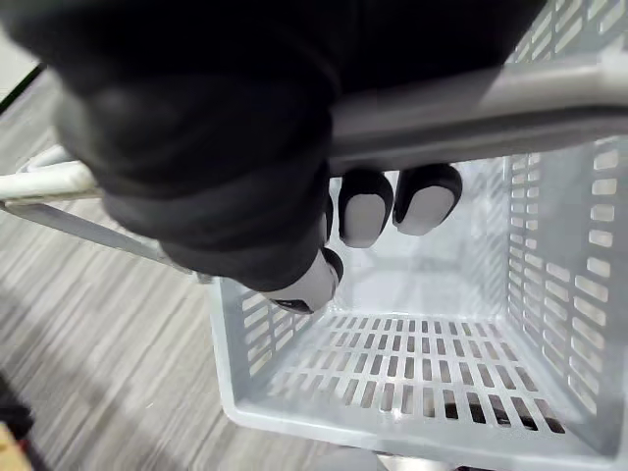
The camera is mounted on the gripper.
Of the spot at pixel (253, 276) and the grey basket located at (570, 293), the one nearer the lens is the spot at pixel (253, 276).
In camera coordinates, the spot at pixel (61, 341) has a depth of 88.6 cm.
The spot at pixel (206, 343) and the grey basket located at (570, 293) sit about 71.8 cm from each other.
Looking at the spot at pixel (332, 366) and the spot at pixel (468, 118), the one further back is the spot at pixel (332, 366).
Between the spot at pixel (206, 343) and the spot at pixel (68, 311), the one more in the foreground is the spot at pixel (206, 343).
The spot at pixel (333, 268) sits 10.6 cm from the camera.
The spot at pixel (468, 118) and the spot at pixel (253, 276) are 5.9 cm apart.
